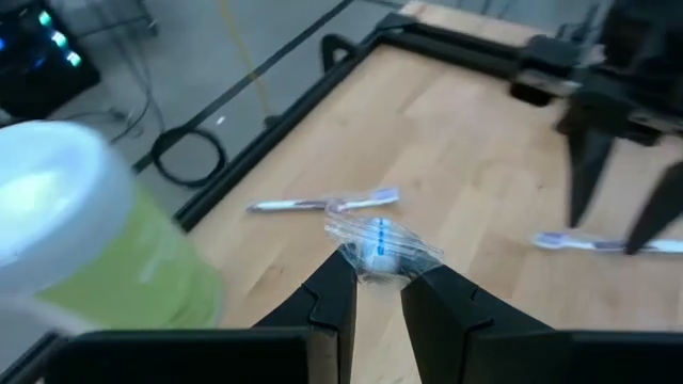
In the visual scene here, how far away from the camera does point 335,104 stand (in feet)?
1.759

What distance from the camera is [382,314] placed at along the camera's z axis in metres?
0.345

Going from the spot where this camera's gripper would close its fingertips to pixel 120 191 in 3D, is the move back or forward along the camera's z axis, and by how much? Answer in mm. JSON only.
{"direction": "forward", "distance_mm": 95}

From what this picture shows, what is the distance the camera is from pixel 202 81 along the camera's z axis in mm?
2035

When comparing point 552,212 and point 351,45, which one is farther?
point 351,45

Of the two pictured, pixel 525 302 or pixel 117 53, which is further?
pixel 117 53

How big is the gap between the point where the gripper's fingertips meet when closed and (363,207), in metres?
0.312

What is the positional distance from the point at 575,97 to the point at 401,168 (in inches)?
10.39

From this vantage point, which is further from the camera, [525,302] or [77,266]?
[525,302]

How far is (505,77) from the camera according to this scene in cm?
54.8

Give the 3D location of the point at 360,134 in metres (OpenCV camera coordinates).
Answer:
(0.023, -0.086, 0.494)

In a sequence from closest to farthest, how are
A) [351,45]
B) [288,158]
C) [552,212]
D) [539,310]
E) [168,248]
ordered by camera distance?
[168,248] → [539,310] → [552,212] → [288,158] → [351,45]

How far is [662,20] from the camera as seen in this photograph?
20.4 cm

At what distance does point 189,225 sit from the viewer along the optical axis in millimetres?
409

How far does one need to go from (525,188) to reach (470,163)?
7.3 cm

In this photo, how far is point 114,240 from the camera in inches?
7.96

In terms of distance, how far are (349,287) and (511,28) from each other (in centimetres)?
71.2

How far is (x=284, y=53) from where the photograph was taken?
2.161m

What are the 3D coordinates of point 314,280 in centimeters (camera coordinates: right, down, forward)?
(-0.7, 1.9, 7.9)

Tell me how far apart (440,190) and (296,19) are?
2363 millimetres

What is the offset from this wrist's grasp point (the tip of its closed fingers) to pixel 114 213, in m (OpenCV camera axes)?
(-0.144, -0.008, 0.090)

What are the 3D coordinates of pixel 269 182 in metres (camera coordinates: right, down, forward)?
(-0.097, -0.016, 0.451)

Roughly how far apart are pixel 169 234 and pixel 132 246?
4.3 cm

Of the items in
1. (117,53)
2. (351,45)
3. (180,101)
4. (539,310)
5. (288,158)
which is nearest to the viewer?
(539,310)

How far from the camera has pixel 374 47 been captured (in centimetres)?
61.7

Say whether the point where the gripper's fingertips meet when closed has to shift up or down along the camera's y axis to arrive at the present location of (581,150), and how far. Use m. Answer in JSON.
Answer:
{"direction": "up", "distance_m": 0.047}

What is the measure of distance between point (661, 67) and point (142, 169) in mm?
1821
